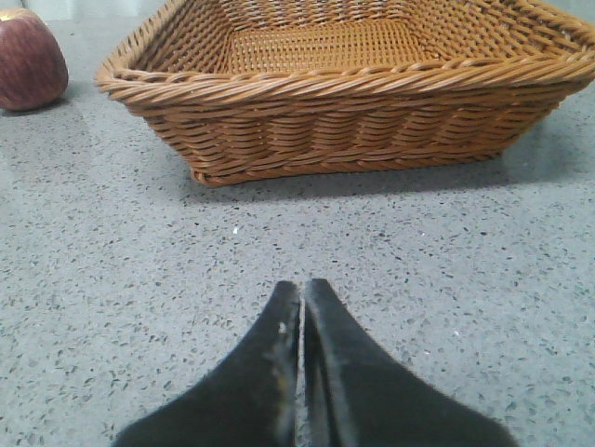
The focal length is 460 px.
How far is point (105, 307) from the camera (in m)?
0.182
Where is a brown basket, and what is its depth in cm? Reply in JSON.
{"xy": [326, 101], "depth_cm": 19.8}
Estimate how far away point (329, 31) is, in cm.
44.4
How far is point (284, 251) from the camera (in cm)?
20.3
